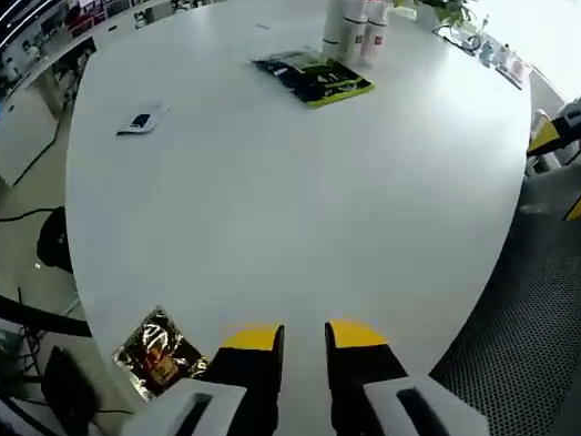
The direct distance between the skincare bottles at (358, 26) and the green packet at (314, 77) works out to 11cm.
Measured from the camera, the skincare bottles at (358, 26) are 24cm away.
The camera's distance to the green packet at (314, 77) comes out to 27cm.
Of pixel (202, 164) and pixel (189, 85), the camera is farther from pixel (189, 85).
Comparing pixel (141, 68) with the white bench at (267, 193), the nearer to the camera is the white bench at (267, 193).
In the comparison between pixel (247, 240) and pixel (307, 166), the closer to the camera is pixel (247, 240).
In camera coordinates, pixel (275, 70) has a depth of 27cm.
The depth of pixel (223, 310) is 14cm.
